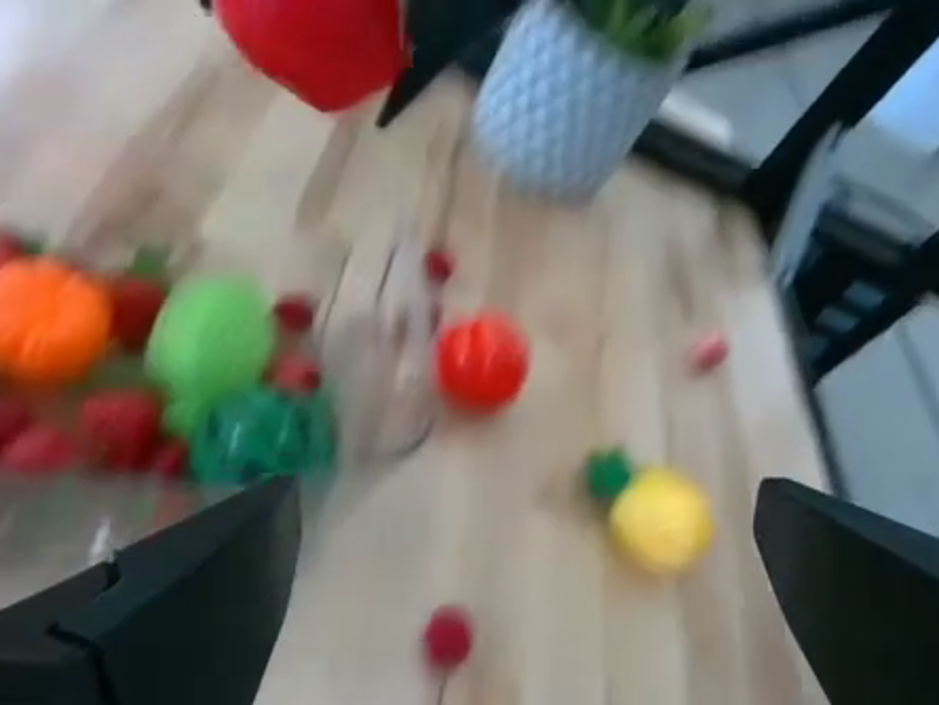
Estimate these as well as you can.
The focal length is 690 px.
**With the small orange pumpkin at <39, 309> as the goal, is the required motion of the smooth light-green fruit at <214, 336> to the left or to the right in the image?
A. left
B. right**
A.

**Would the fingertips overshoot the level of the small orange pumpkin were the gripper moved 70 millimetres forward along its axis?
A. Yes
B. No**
B.

